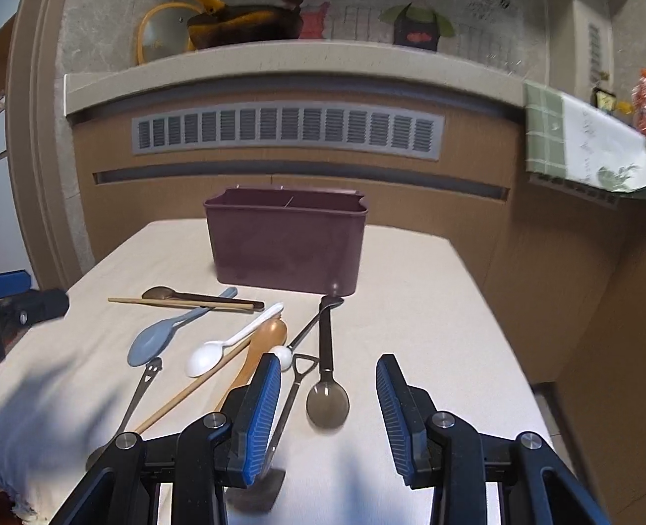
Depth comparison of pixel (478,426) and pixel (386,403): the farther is pixel (478,426).
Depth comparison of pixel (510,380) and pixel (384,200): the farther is pixel (384,200).
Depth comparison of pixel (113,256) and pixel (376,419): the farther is pixel (113,256).
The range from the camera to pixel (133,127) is 19in.
